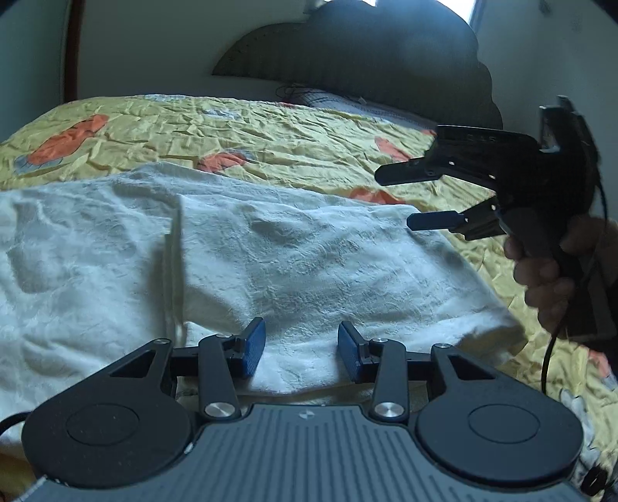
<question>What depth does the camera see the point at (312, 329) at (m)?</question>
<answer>0.157 metres.</answer>
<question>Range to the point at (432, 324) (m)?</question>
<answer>0.175 metres.</answer>
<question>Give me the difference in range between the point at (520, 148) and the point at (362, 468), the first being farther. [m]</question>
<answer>0.092 metres.</answer>
